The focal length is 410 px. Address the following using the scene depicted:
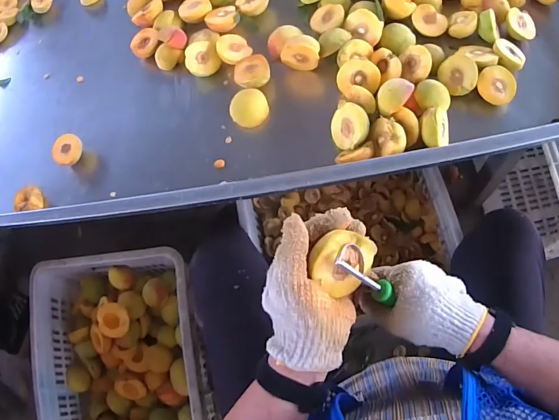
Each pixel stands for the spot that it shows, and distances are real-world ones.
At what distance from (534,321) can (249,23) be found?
689 mm

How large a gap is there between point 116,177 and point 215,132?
0.187 meters

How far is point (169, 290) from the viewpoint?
75.4 cm

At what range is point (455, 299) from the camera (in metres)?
0.366

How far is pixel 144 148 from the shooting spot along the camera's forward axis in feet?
2.079

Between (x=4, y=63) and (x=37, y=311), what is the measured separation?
603 mm

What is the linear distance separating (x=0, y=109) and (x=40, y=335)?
0.503m

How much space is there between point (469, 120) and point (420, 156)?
0.601ft

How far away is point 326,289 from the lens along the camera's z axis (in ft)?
1.205

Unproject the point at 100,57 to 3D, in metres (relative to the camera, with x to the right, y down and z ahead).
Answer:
(-0.375, -0.299, 0.731)

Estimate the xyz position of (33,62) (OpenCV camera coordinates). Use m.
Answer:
(-0.583, -0.315, 0.769)

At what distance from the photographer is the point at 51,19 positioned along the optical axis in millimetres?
813

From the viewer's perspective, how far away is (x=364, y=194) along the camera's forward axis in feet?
2.430

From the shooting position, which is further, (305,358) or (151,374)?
(151,374)

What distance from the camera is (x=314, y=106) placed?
63.2 centimetres

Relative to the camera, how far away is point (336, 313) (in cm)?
34.7

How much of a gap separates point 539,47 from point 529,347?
548mm

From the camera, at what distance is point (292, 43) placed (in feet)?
1.864

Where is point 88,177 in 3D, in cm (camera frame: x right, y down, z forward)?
(-33.4, -4.6, 65.2)
